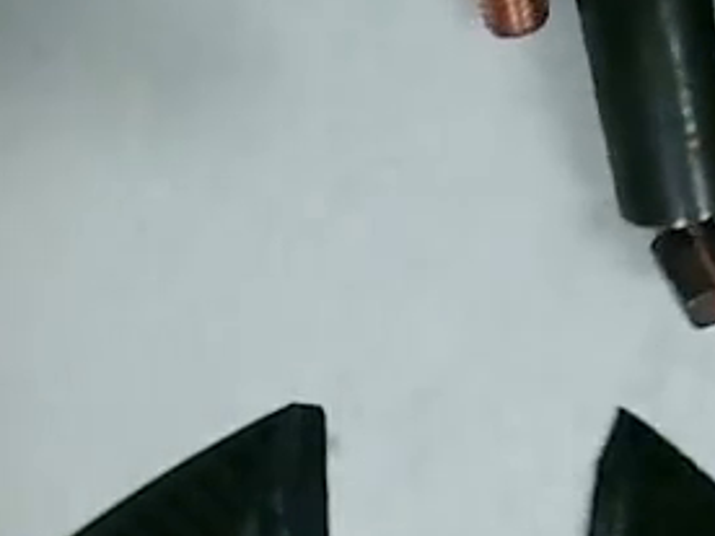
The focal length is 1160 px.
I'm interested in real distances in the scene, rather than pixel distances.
1. dist the spot at <151, 446> to the spot at <314, 332>?
The spot at <151, 446> and the spot at <314, 332> sit about 36 mm from each other.
2. How far is the spot at <659, 159> from the spot at <47, 218>?
The distance separating the spot at <659, 159> and the spot at <47, 218> is roughly 92 mm.
3. Given the spot at <490, 14> and the spot at <244, 293>, return the one farther from the camera.
Looking at the spot at <490, 14> and the spot at <244, 293>, the one further back is the spot at <244, 293>.
4. Let me know the depth of the spot at <47, 218>.
Seen from the camera, the spot at <47, 218> lies at a depth of 181 mm.
5. Depth estimate for the spot at <659, 159>, please.
Relative to the camera, the spot at <659, 159> sits at a depth of 160 mm.
6. The spot at <314, 332> — depth?
In camera coordinates, the spot at <314, 332> has a depth of 188 mm.
7. What's the depth to the spot at <151, 446>?
From the lens, the spot at <151, 446> is about 198 mm away.
8. Depth estimate for the spot at <480, 244>, please.
The image puts the spot at <480, 244> at a depth of 181 mm.
